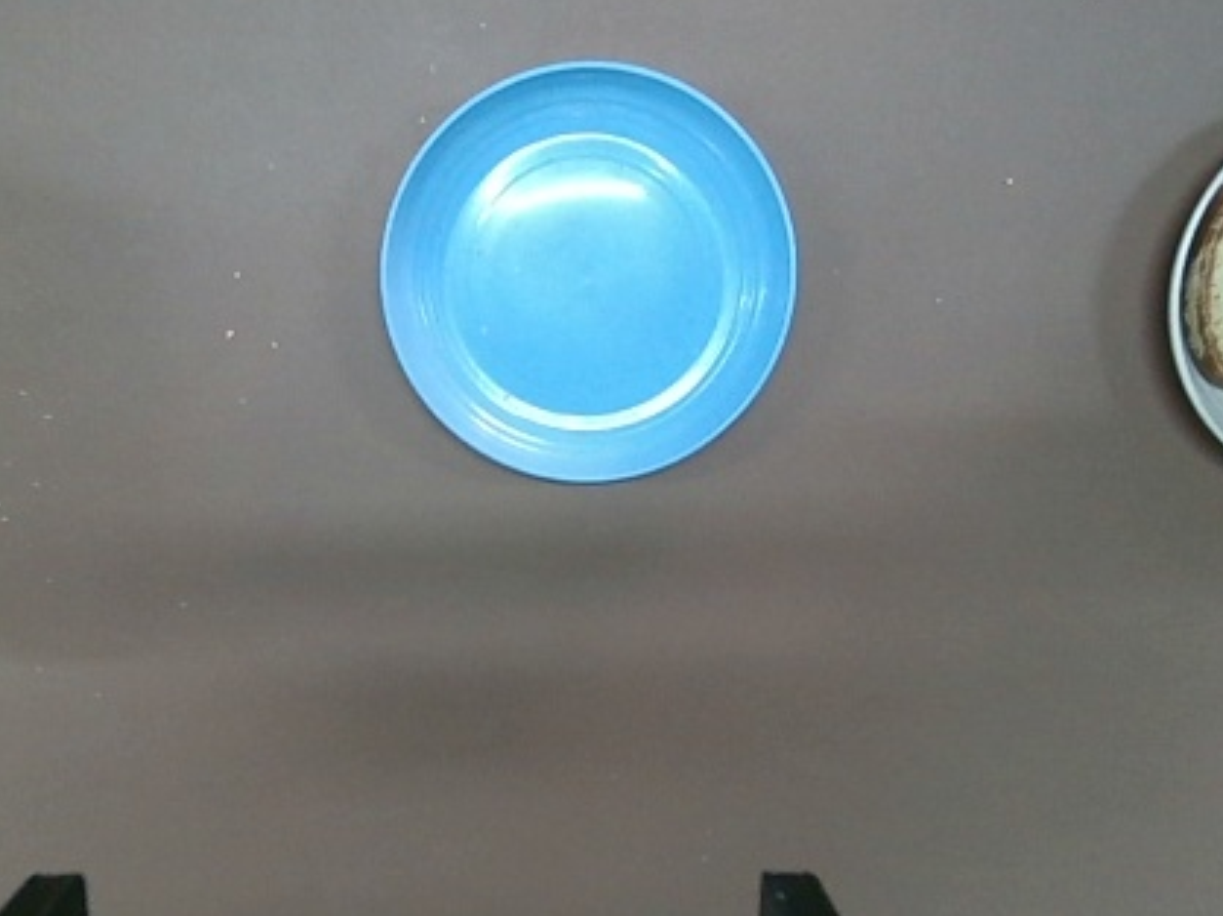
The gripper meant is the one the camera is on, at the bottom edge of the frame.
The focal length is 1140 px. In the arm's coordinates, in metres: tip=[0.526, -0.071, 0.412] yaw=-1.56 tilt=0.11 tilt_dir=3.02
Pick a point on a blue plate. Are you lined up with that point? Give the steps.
Blue plate: at (592, 247)
Spot straight below the gripper: (491, 432)
Error right in the picture ≈ 0.052 m
Error up in the picture ≈ 0.089 m
Picture right, in the arm's axes = (cos(yaw), sin(yaw)) = (cos(-1.56), sin(-1.56)) = (0.011, -1.000)
Picture up, in the arm's axes = (-sin(yaw), cos(yaw)) = (1.000, 0.011)
Move = error right · picture right + error up · picture up = 0.052 · (0.011, -1.000) + 0.089 · (1.000, 0.011) = (0.090, -0.051) m
Target = tip + move = (0.526, -0.071) + (0.090, -0.051) = (0.616, -0.122) m
Length of the move = √(0.090² + (-0.051)²) = 0.103 m
Lined up (within 0.02 m)? 0.103 ≥ 0.02, so no
